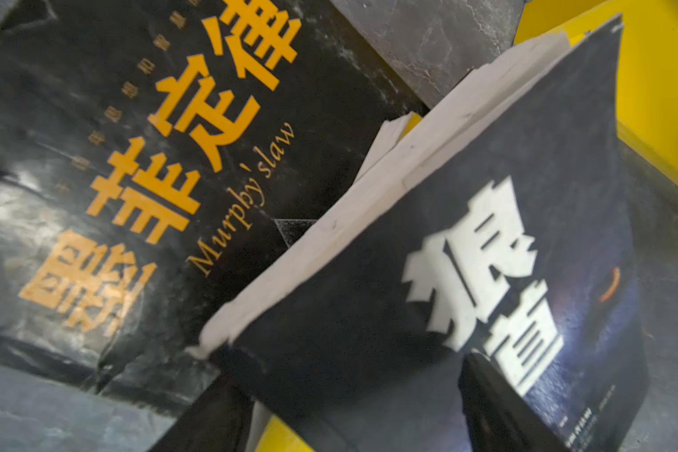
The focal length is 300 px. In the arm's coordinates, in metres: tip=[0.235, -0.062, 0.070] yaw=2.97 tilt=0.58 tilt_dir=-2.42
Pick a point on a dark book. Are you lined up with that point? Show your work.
Dark book: pixel (470, 250)
Going straight down, the gripper lands at: (351, 376)
Error right in the image ~ 0.034 m
Error up in the image ~ 0.037 m
Image right, in the arm's axes = (cos(yaw), sin(yaw)) = (cos(2.97), sin(2.97)) = (-0.985, 0.171)
Image up, in the arm's axes = (-sin(yaw), cos(yaw)) = (-0.171, -0.985)
Move = error right * image right + error up * image up = 0.034 * (-0.985, 0.171) + 0.037 * (-0.171, -0.985) = (-0.040, -0.031) m
Goal = tip + move = (0.235, -0.062) + (-0.040, -0.031) = (0.195, -0.093) m
Length of the move = sqrt((-0.040)**2 + (-0.031)**2) = 0.051 m
Lined up (within 0.02 m)? 0.051 >= 0.02, so no
